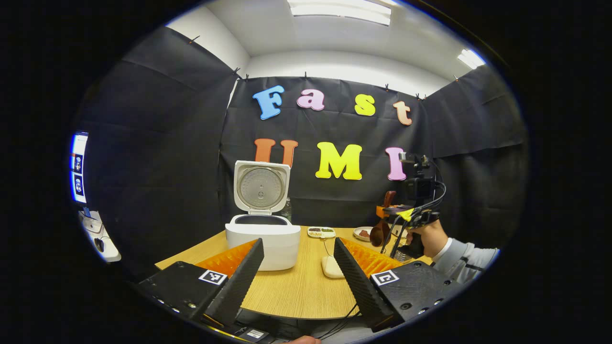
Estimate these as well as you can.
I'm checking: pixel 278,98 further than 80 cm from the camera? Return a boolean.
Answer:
true
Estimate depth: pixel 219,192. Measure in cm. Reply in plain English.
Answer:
In this image, the depth of pixel 219,192 is roughly 102.1 cm.
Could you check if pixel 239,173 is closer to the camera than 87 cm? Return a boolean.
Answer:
true
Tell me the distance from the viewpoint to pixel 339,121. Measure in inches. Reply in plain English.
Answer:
Pixel 339,121 has a depth from the camera of 43.4 in.
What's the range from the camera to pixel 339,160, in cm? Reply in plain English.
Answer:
The estimated depth of pixel 339,160 from the camera is 107.3 cm.
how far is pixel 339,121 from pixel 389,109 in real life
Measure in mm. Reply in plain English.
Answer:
The vector from pixel 389,109 to pixel 339,121 has a length of 492 mm.
